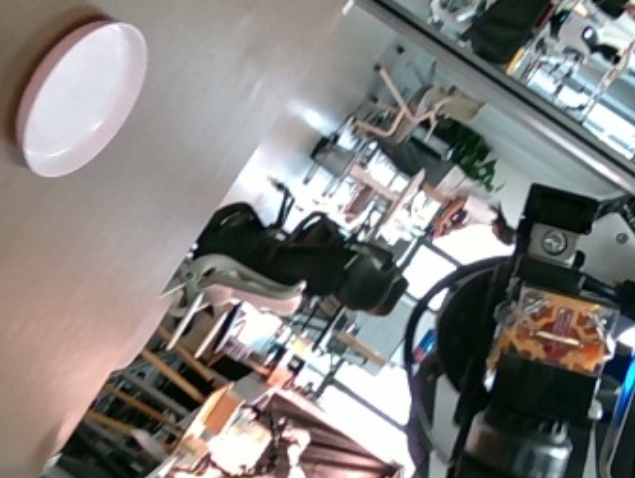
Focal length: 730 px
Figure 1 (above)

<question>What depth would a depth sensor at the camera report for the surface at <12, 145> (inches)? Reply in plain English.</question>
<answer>The camera is separated from the surface at <12, 145> by 30.4 inches.</answer>
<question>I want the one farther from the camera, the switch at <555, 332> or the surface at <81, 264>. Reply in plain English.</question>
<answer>Of the switch at <555, 332> and the surface at <81, 264>, the more remote from the camera is the surface at <81, 264>.</answer>
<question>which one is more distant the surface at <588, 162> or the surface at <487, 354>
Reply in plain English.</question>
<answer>Of the surface at <588, 162> and the surface at <487, 354>, the more distant from the viewpoint is the surface at <588, 162>.</answer>
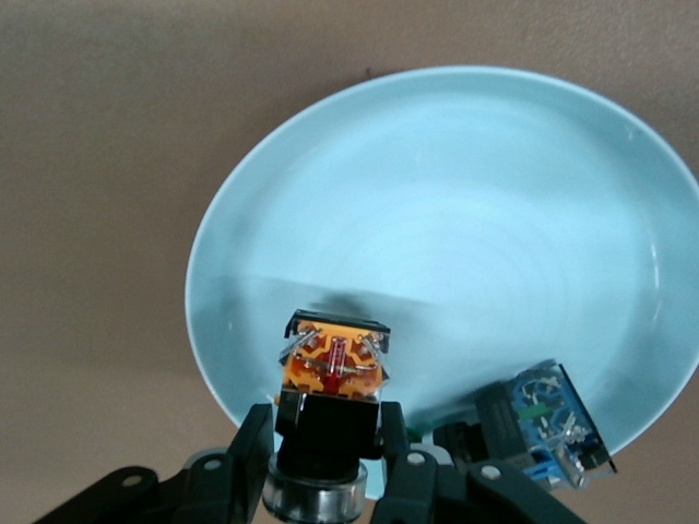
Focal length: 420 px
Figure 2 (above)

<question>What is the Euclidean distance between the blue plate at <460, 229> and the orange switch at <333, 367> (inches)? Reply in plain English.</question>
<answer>The distance from the blue plate at <460, 229> to the orange switch at <333, 367> is 2.6 inches.</answer>
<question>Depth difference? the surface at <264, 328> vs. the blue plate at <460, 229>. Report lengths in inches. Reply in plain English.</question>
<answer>Taking the blue plate at <460, 229> as the reference, the surface at <264, 328> is farther away by 0.9 inches.</answer>
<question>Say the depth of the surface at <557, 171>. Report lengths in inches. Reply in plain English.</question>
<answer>The surface at <557, 171> is at a depth of 5.4 inches.</answer>
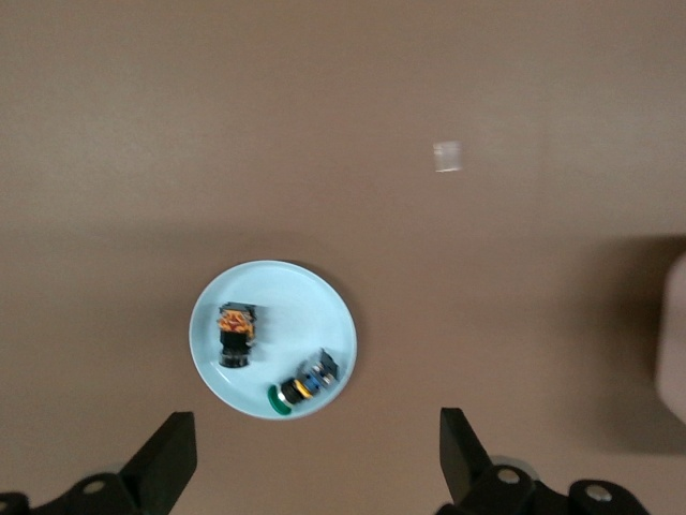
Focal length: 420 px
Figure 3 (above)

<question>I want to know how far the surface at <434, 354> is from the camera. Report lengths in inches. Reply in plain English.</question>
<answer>The surface at <434, 354> is at a depth of 18.5 inches.</answer>
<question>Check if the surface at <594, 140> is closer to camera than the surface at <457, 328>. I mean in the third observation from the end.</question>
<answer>no</answer>
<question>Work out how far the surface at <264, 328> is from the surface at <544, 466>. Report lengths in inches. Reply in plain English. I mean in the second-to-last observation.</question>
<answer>The distance from the surface at <264, 328> to the surface at <544, 466> is 4.7 inches.</answer>
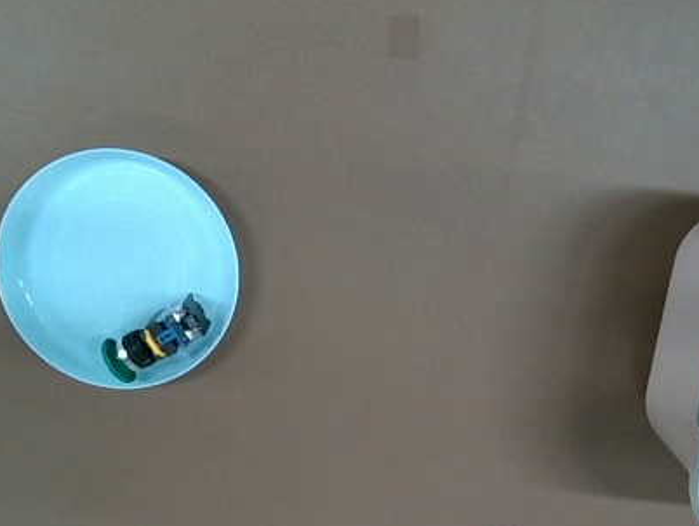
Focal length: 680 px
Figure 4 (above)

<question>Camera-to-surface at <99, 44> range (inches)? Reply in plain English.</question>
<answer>The z-distance from the camera to the surface at <99, 44> is 19.4 inches.</answer>
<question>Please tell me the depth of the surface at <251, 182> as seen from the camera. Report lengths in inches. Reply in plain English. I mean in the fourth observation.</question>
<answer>From the lens, the surface at <251, 182> is about 20.2 inches away.</answer>
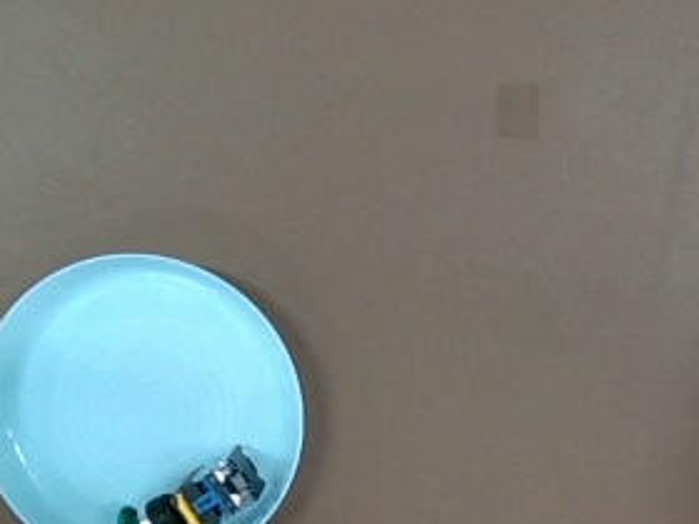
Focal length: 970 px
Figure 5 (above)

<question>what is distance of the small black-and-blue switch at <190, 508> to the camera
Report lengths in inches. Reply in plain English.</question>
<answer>Judging by eye, the small black-and-blue switch at <190, 508> is 21.1 inches from the camera.</answer>
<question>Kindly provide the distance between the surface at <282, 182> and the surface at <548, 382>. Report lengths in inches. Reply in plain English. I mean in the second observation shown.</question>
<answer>Taking depth into account, the surface at <282, 182> and the surface at <548, 382> are 5.1 inches apart.</answer>
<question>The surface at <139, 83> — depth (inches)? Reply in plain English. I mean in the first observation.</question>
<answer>The depth of the surface at <139, 83> is 35.1 inches.</answer>
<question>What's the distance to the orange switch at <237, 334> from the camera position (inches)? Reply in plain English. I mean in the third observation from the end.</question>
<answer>Measured from the camera, the orange switch at <237, 334> is 17.6 inches away.</answer>
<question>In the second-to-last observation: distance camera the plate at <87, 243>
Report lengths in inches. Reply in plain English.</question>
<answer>Relative to the camera, the plate at <87, 243> sits at a depth of 20.4 inches.</answer>
